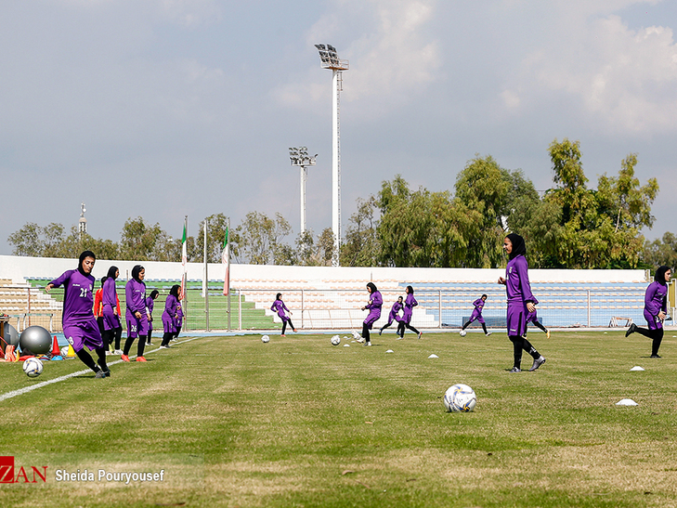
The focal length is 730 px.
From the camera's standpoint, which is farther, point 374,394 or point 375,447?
point 374,394

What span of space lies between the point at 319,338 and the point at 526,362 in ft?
50.2

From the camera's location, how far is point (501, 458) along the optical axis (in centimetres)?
519

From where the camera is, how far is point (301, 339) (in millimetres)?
28876

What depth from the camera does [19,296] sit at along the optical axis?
3710 cm

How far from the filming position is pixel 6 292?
114 ft

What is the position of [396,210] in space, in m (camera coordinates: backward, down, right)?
(-60.59, -3.64, 4.81)

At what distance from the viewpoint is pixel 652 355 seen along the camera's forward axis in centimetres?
1640

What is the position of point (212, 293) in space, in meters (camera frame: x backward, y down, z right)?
(-44.51, 2.39, -7.74)

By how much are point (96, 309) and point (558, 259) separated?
191ft

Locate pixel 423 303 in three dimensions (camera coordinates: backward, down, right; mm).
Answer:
(-43309, 2938, 5100)

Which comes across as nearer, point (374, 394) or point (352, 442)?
point (352, 442)

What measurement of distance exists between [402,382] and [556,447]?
5.17m

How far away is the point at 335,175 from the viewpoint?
65000mm

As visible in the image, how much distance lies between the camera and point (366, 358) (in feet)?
54.7

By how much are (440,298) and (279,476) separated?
34.9m

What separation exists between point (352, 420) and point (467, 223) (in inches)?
2118

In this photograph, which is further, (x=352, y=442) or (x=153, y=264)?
(x=153, y=264)

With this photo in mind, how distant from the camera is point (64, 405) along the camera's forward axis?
8.03 m

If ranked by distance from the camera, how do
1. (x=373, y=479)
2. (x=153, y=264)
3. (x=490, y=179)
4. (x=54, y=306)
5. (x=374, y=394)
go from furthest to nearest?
(x=490, y=179) → (x=153, y=264) → (x=54, y=306) → (x=374, y=394) → (x=373, y=479)

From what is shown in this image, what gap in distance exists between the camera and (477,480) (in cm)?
453

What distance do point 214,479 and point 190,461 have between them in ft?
1.91

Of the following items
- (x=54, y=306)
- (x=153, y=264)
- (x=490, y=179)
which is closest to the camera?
(x=54, y=306)
